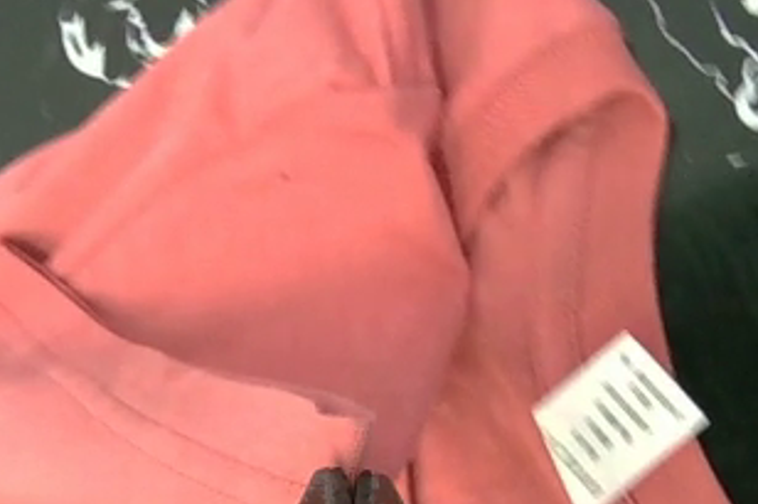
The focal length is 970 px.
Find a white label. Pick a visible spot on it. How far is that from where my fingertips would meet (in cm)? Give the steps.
Where the fingertips would meet: pixel (352, 497), depth ≈ 14.9 cm
White label: pixel (618, 416), depth ≈ 21.1 cm
Ahead = object depth - fingertip depth = 21.1 - 14.9 = 6.2 cm
Right of the fingertips ≈ 5.8 cm
Down from the fingertips ≈ -1.0 cm
Total distance = sqrt(ahead^2 + right^2 + down^2) = sqrt(6.2^2 + 5.8^2 + (-1.0)^2) = 8.5 cm
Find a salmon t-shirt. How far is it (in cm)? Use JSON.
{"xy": [434, 65], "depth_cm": 23.4}
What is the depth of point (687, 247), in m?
0.219
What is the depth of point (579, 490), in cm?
21.1
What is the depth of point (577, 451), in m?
0.213
